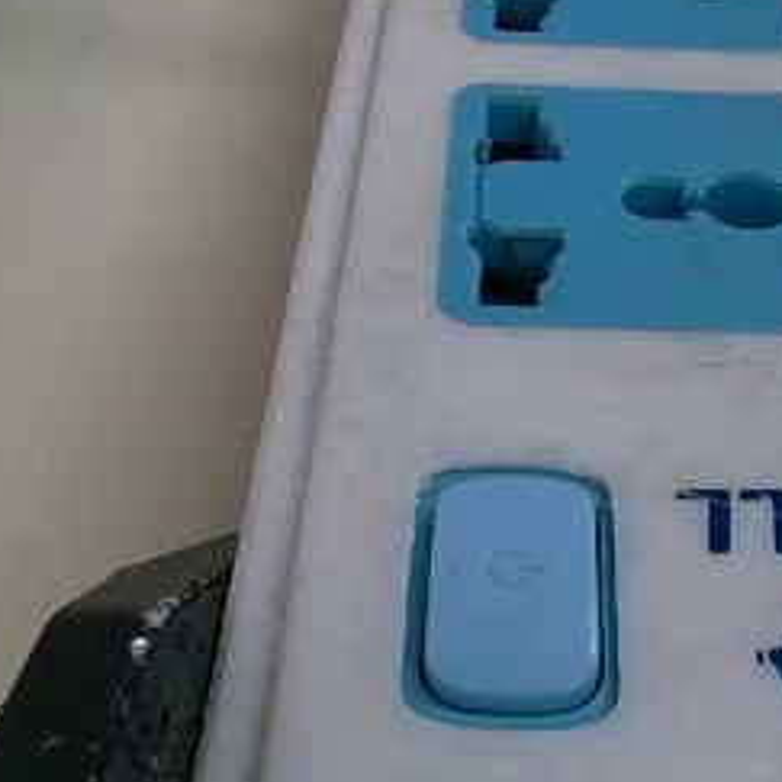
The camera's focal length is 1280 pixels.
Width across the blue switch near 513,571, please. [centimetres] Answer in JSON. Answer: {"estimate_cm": 1.1}
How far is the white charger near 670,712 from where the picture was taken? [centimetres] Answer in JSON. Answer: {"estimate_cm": 7.4}
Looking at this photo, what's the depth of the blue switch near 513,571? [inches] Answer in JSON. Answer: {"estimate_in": 3.1}
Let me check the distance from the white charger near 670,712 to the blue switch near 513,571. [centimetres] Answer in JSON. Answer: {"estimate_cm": 1.3}
